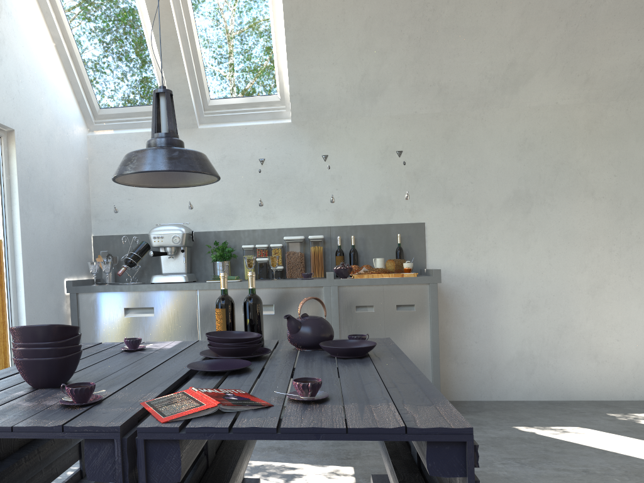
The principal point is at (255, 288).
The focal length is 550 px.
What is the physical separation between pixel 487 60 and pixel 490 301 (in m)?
1.85

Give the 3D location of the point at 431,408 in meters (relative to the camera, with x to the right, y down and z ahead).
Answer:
(0.44, 0.30, 1.39)

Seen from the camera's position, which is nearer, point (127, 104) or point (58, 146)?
point (58, 146)

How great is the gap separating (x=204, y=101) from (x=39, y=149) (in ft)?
4.73

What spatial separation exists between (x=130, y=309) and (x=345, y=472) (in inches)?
83.8

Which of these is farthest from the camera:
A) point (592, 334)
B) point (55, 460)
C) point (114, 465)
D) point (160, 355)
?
point (592, 334)

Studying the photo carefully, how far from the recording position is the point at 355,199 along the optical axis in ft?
15.0

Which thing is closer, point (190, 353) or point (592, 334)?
point (190, 353)

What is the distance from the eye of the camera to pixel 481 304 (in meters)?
4.49

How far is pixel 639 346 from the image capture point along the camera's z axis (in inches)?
171

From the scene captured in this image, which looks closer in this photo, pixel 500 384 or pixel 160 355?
pixel 160 355

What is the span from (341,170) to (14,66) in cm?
254

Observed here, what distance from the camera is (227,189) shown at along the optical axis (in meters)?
4.70

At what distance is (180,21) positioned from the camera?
162 inches

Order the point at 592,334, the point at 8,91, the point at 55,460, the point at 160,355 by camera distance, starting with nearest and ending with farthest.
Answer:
1. the point at 160,355
2. the point at 55,460
3. the point at 8,91
4. the point at 592,334

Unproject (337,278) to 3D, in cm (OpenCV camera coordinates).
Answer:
(63, -7, 413)

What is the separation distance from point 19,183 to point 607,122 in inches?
175

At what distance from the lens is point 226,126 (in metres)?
4.68

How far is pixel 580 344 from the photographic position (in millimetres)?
4407

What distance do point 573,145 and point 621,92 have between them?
50cm

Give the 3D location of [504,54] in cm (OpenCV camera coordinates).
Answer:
(187, -173, 407)

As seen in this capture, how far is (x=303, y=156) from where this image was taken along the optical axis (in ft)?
15.1

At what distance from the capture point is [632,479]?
285cm
